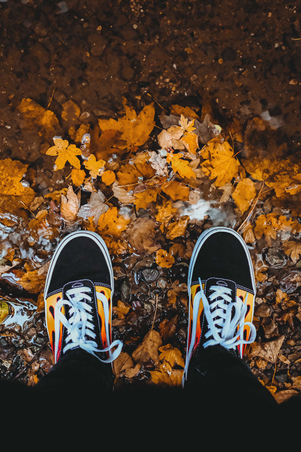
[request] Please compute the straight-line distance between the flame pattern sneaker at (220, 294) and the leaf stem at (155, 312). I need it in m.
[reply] 0.116 metres
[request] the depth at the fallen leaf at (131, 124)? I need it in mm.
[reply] 426 millimetres
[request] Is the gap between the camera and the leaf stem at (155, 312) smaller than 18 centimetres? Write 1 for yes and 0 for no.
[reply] 0
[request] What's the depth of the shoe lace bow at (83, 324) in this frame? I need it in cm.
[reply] 43.3 centimetres
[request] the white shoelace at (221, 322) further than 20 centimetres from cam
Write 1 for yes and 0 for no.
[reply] 1
